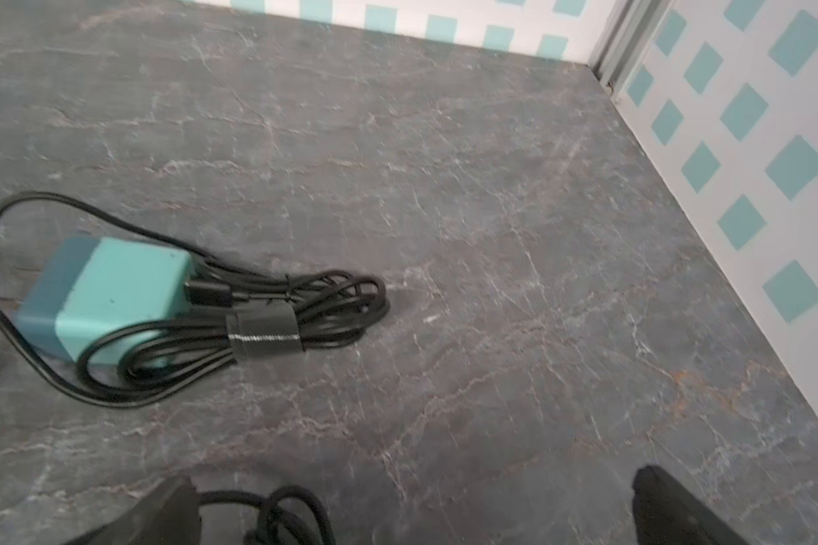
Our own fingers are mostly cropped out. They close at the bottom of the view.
(1) Vertical offset of the teal charger near (x=109, y=284) w.r.t. gripper axis, end-effector frame.
Solution: up by 0.008 meters
(2) What side-to-side motion aligns the claw with the teal charger near (x=109, y=284)?
Solution: left by 0.113 meters
(3) How far must you still advance to be level with the teal charger near (x=109, y=284)?
Solution: 0.079 meters
